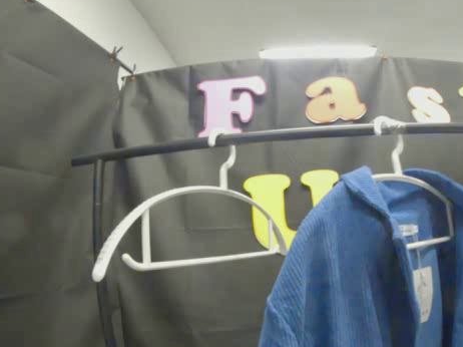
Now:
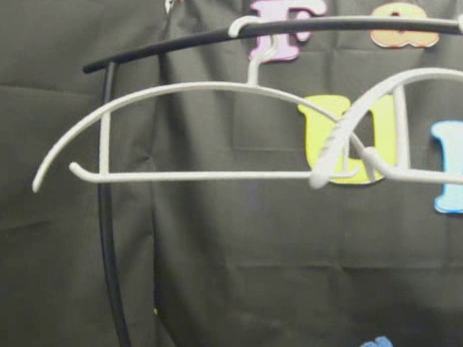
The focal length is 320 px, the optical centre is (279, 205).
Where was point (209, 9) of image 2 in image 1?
[159, 88]
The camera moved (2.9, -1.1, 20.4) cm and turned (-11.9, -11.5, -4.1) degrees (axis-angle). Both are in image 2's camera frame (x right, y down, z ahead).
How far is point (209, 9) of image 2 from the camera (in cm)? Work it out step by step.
Match in image 1: (159, 88)
Lens distortion: too large to triangulate
Depth ≈ 103.6 cm
